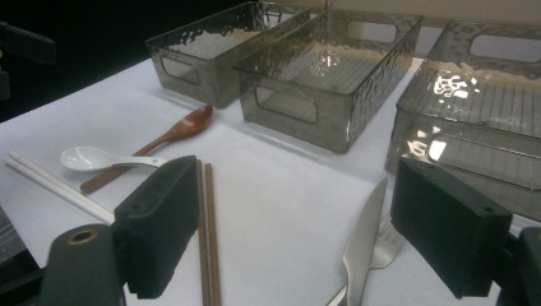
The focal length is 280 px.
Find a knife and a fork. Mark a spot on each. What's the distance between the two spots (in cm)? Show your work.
Knife: pixel (359, 247), depth: about 21.5 cm
Fork: pixel (389, 241), depth: about 22.5 cm
Offset in the image plane: about 2.8 cm
Depth offset = 22.5 - 21.5 = 1.0 cm
Straight-line distance = sqrt(offset in the image plane^2 + depth offset^2) = sqrt(2.8^2 + 1.0^2) = 3.0 cm
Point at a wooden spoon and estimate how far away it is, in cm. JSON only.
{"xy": [194, 123], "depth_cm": 36.3}
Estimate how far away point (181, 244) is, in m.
0.080
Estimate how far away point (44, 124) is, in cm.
42.3
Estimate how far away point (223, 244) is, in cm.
24.1
